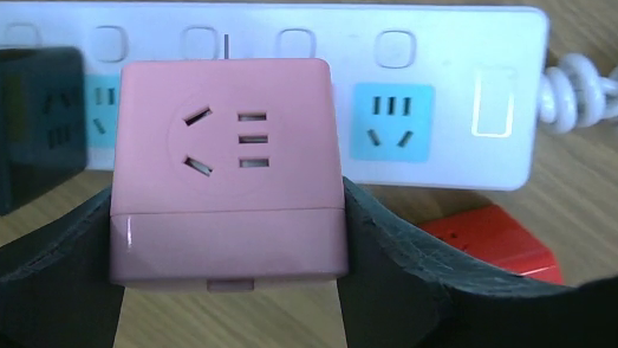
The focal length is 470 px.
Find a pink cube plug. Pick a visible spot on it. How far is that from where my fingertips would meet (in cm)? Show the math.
Where the fingertips would meet: pixel (232, 188), depth: about 14.9 cm
Pink cube plug: pixel (227, 160), depth: about 12.0 cm
Forward = object depth - fingertip depth = 12.0 - 14.9 = -2.9 cm
Right of the fingertips: about 0.0 cm
Down from the fingertips: about -1.1 cm
Straight-line distance = sqrt(forward^2 + right^2 + down^2) = sqrt((-2.9)^2 + 0.0^2 + (-1.1)^2) = 3.1 cm
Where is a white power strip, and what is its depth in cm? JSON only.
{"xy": [436, 42], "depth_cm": 19.5}
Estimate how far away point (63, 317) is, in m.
0.093
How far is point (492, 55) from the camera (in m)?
0.193
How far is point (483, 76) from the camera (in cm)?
19.5
